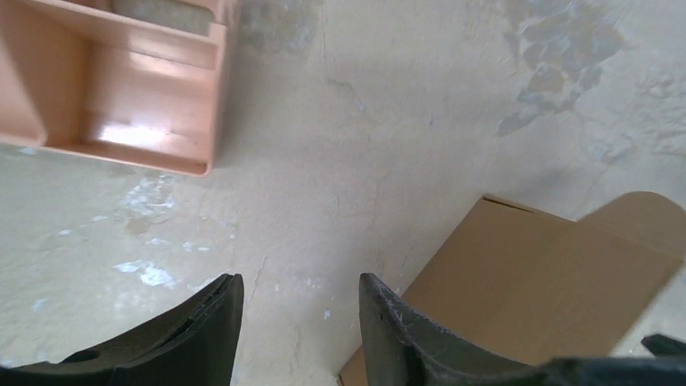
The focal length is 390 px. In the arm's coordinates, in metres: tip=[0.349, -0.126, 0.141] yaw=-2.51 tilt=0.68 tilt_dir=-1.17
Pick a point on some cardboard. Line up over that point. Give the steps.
Cardboard: at (538, 284)
Spot straight below the gripper: (275, 222)
Gap right in the picture ~ 0.129 m
Gap up in the picture ~ -0.018 m
Picture right, in the arm's axes = (cos(yaw), sin(yaw)) = (cos(-2.51), sin(-2.51)) = (-0.807, -0.590)
Picture up, in the arm's axes = (-sin(yaw), cos(yaw)) = (0.590, -0.807)
Move = gap right * picture right + gap up * picture up = 0.129 * (-0.807, -0.590) + (-0.018) * (0.590, -0.807) = (-0.115, -0.062) m
New position = tip + move = (0.349, -0.126) + (-0.115, -0.062) = (0.234, -0.188) m
Length of the move = sqrt((-0.115)**2 + (-0.062)**2) = 0.131 m
Lined up to begin with (within 0.02 m)? 0.131 >= 0.02, so no
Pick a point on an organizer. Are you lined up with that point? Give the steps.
Organizer: at (67, 78)
Spot straight below the gripper: (275, 222)
Gap right in the picture ~ -0.111 m
Gap up in the picture ~ 0.086 m
Picture right, in the arm's axes = (cos(yaw), sin(yaw)) = (cos(-2.51), sin(-2.51)) = (-0.807, -0.590)
Picture up, in the arm's axes = (-sin(yaw), cos(yaw)) = (0.590, -0.807)
Move = gap right * picture right + gap up * picture up = -0.111 * (-0.807, -0.590) + 0.086 * (0.590, -0.807) = (0.140, -0.004) m
New position = tip + move = (0.349, -0.126) + (0.140, -0.004) = (0.489, -0.130) m
Length of the move = sqrt(0.140**2 + (-0.004)**2) = 0.140 m
Lined up (within 0.02 m)? 0.140 >= 0.02, so no
